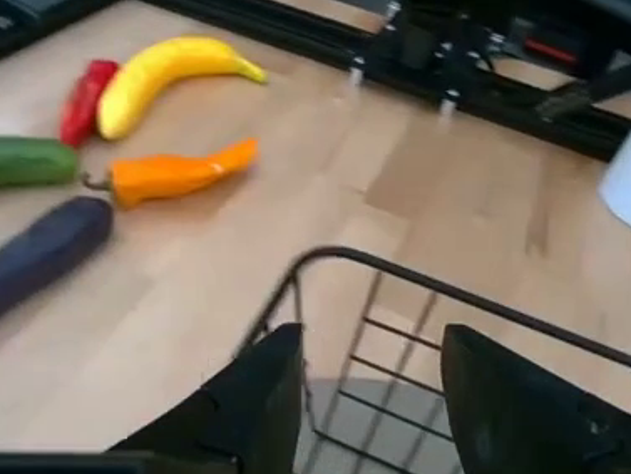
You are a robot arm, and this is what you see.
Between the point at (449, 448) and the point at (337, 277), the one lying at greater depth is the point at (337, 277).
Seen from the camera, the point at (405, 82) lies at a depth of 69 cm.
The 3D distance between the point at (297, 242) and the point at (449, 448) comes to 21 cm.
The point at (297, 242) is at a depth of 48 cm.
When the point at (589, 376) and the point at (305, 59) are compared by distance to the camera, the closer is the point at (589, 376).
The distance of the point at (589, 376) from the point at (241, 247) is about 30 cm.
